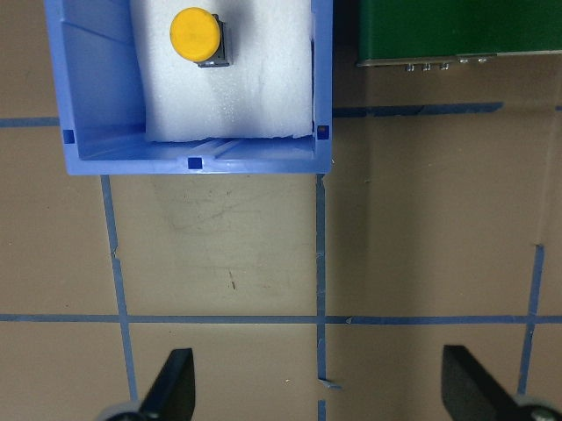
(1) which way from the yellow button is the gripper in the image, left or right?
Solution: Right.
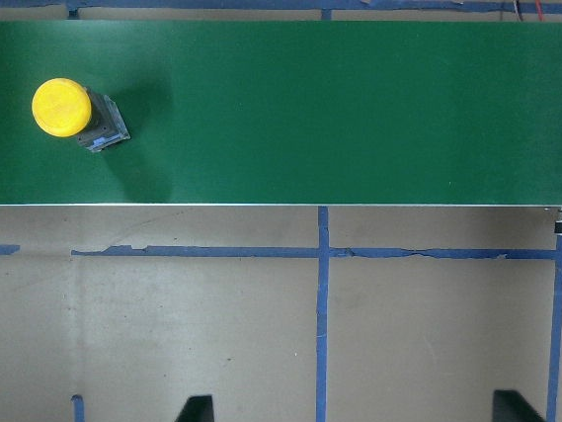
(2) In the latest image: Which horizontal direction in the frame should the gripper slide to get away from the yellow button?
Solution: Right.
